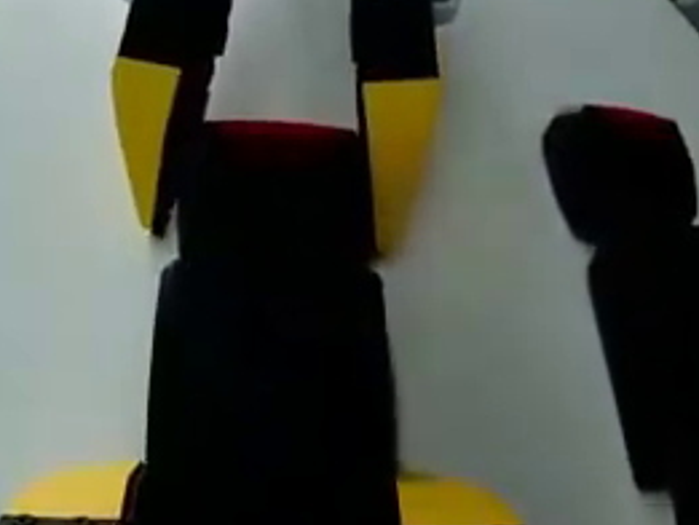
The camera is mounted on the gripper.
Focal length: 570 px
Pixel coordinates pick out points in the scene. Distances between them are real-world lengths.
- Distance, pixel (x=279, y=95) to pixel (x=255, y=92)? Use a full sentence.
- The real-world distance between pixel (x=279, y=95) and pixel (x=255, y=92) is approximately 0.9 cm.
- which of pixel (x=148, y=274) and pixel (x=483, y=154) does the camera see from farther away
Use a full sentence.
- Of pixel (x=148, y=274) and pixel (x=483, y=154), the one with the larger depth is pixel (x=483, y=154).
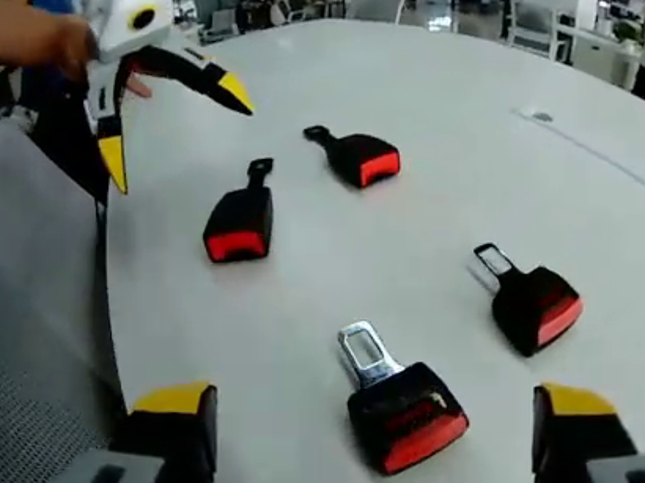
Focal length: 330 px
- Distance, pixel (x=510, y=379) to pixel (x=541, y=328)? Use a full sentence.
- The real-world distance between pixel (x=510, y=379) and pixel (x=541, y=328) is approximately 3.6 cm.
- which of pixel (x=510, y=379) and pixel (x=213, y=132) does the camera see from farther away
Use a full sentence.
- Of pixel (x=510, y=379) and pixel (x=213, y=132), the one with the larger depth is pixel (x=213, y=132).
